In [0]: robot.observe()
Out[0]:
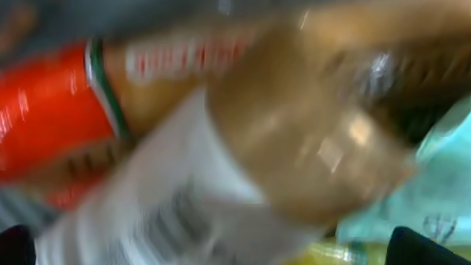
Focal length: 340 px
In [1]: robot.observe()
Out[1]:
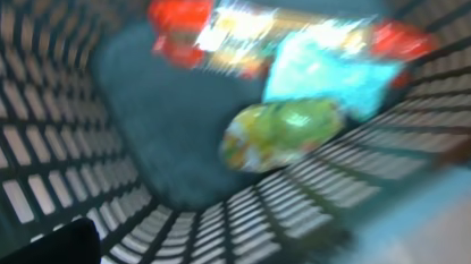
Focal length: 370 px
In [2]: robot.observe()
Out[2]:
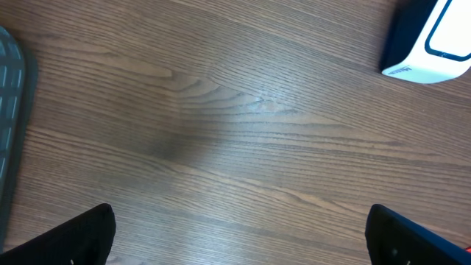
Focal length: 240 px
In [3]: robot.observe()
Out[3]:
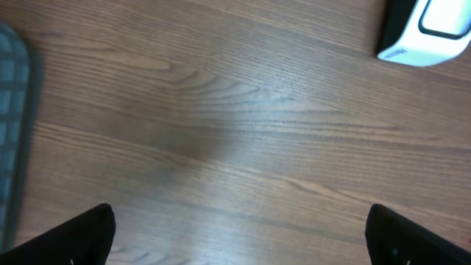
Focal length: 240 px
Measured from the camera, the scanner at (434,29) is 30 cm away.
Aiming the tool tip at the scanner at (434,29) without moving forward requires 25 cm to the right and 6 cm up.
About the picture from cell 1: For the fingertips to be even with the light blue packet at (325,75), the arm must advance 33 cm.
